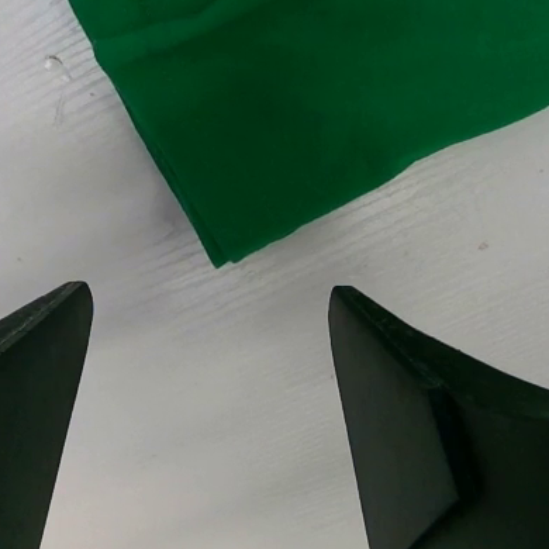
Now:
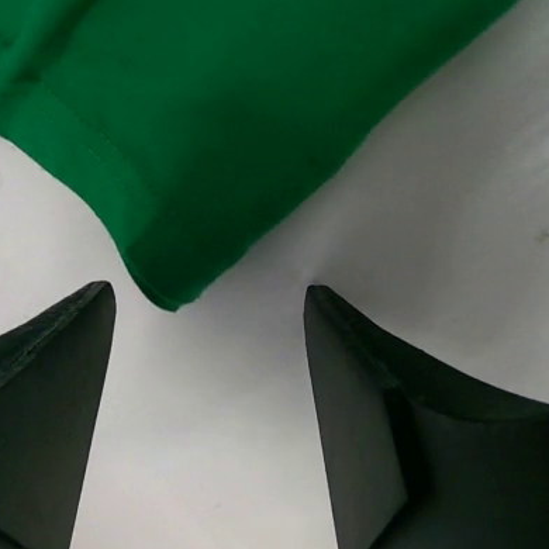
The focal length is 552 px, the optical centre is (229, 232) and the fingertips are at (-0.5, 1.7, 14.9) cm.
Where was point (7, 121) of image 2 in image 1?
[129, 76]
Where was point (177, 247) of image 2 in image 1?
[238, 215]
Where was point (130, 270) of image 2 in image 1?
[193, 224]
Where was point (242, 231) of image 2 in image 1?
[300, 209]
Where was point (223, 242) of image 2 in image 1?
[281, 218]
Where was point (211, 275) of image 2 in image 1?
[260, 243]
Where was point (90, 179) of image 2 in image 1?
[180, 144]
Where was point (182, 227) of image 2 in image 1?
[249, 200]
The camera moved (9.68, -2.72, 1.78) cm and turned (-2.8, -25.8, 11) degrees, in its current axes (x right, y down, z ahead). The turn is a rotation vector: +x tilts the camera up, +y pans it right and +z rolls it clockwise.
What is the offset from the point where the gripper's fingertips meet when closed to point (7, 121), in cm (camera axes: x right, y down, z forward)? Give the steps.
Same point in image 1: (129, 76)
Lens distortion: small
With the camera's turn undone = (129, 76) rotated by (2.8, 25.8, -11) degrees = (349, 43)
Parallax in x = 349 − 7 = 342 px
Pixels from centre = 349 − 229 = 120 px
Depth = (focal length × move right − pixels from centre × move ahead) ÷ parallax = (552 × 9.68 − 120 × 1.78) ÷ 342 = (5343.36 − 213.6) ÷ 342 = 5129.76 ÷ 342 = 15.0 cm
Right of the camera = (x − centre x) × depth ÷ focal length = (7 − 229) × 15.0 ÷ 552 = -6.0 cm
Down from the camera = (y − centre y) × depth ÷ focal length = (121 − 232) × 15.0 ÷ 552 = -3.0 cm
Offset = (right, down, depth) − fingertips = (-6.0, -3.0, 15.0) − (-0.5, 1.7, 14.9) = (-5.5, -4.7, 0.1) cm
Between the fingers? no
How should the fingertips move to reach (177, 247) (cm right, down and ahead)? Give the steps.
Same point in image 1: (238, 215)
Lens distortion: small
With the camera's turn undone = (238, 215) rotated by (2.8, 25.8, -11) degrees = (499, 156)
Parallax in x = 499 − 177 = 322 px
Pixels from centre = 499 − 229 = 270 px
Depth = (focal length × move right − pixels from centre × move ahead) ÷ parallax = (552 × 9.68 − 270 × 1.78) ÷ 322 = (5343.36 − 480.6) ÷ 322 = 4862.76 ÷ 322 = 15.1 cm
Right of the camera = (x − centre x) × depth ÷ focal length = (177 − 229) × 15.1 ÷ 552 = -1.4 cm
Down from the camera = (y − centre y) × depth ÷ focal length = (247 − 232) × 15.1 ÷ 552 = 0.4 cm
Offset = (right, down, depth) − fingertips = (-1.4, 0.4, 15.1) − (-0.5, 1.7, 14.9) = (-0.9, -1.3, 0.2) cm
Between the fingers? maybe
